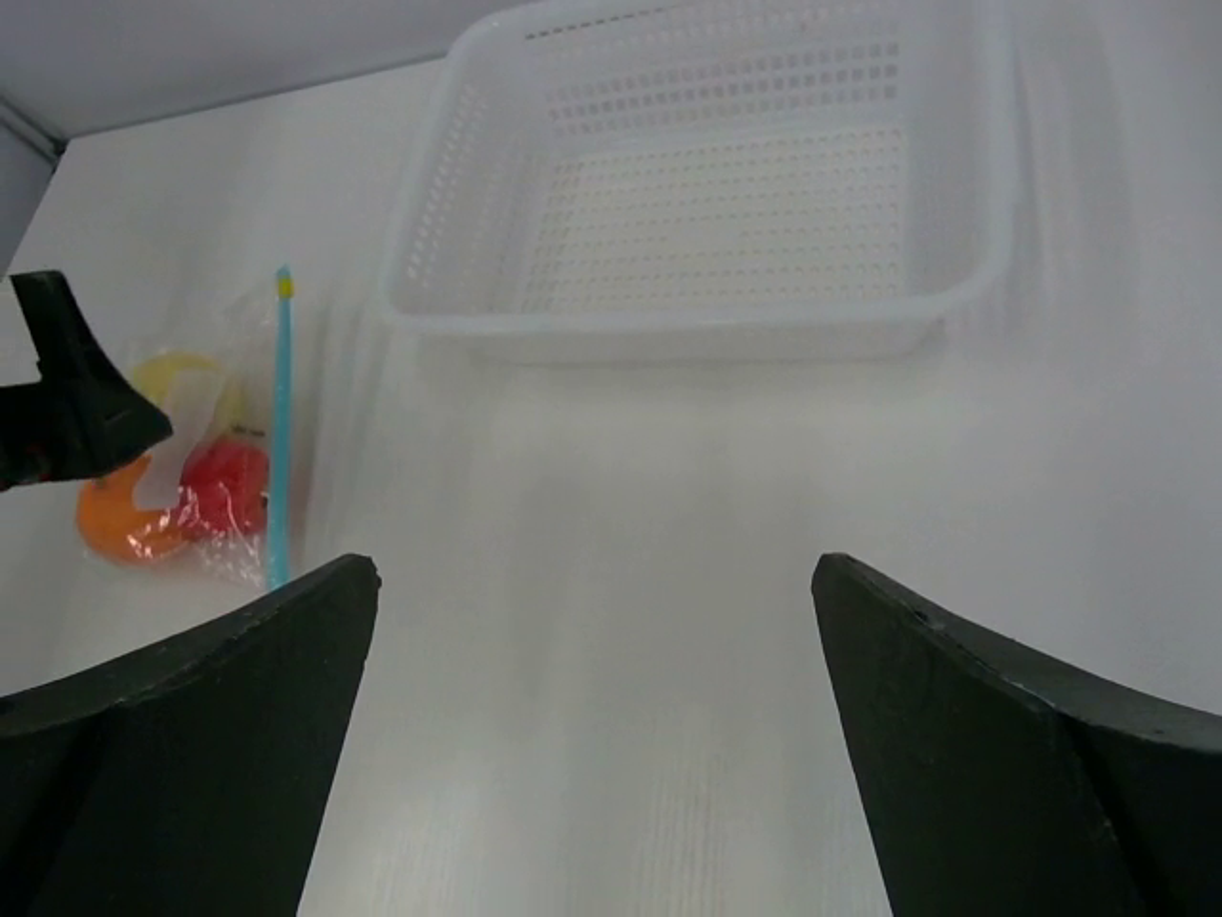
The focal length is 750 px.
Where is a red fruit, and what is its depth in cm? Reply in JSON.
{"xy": [222, 501], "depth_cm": 48.7}
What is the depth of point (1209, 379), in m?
0.385
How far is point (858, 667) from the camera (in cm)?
12.5
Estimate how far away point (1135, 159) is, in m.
0.450
